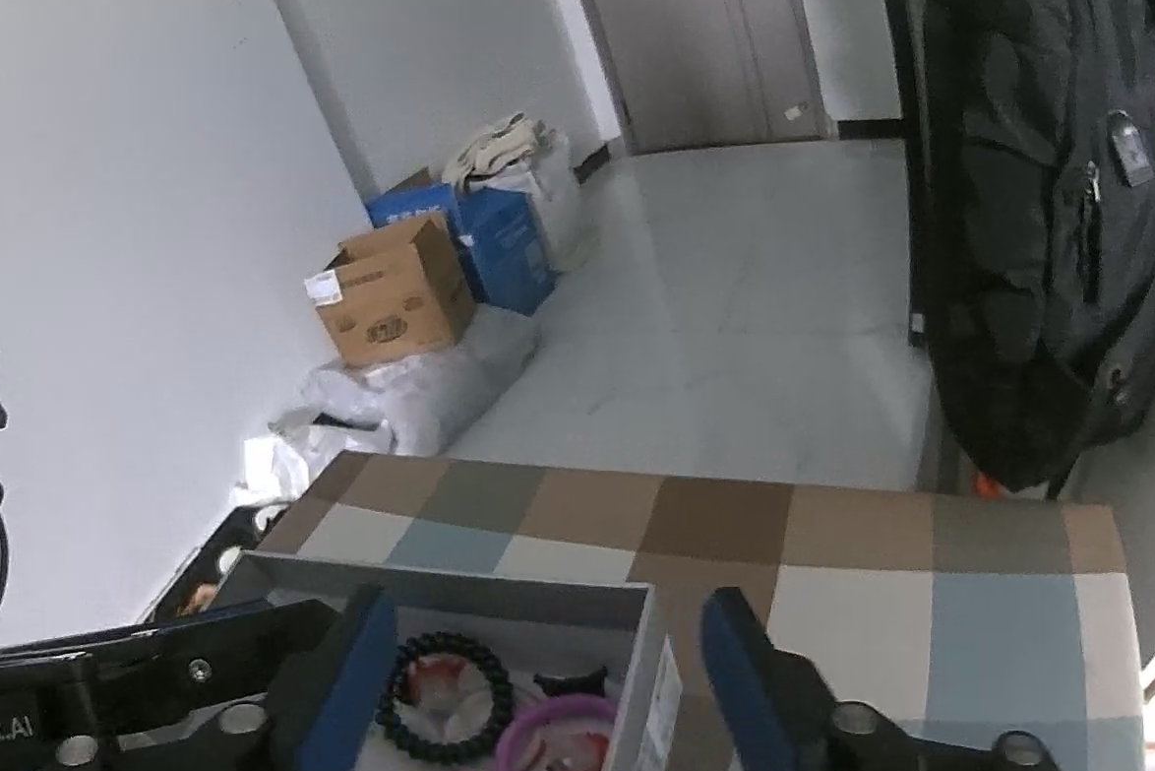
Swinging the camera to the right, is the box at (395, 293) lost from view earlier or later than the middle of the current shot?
Earlier
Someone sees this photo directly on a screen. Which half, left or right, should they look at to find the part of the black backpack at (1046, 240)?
Right
